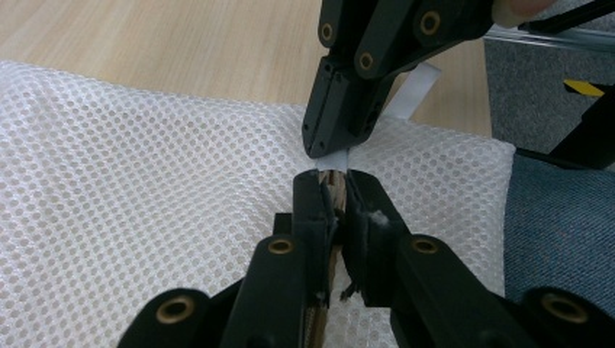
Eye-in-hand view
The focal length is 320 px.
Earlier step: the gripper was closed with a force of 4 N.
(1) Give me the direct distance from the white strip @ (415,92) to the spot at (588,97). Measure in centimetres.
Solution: 113.5
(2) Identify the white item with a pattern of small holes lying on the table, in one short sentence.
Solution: It is a piece of white mesh fabric, possibly a mesh bag.
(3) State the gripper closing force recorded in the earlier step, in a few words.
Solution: 4 N
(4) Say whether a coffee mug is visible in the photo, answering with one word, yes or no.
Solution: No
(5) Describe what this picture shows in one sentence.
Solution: Black robotic gripper fingers are working at a white mesh fabric on a light wooden table, with another black gripper holding a white strip above it and blue denim at the right.
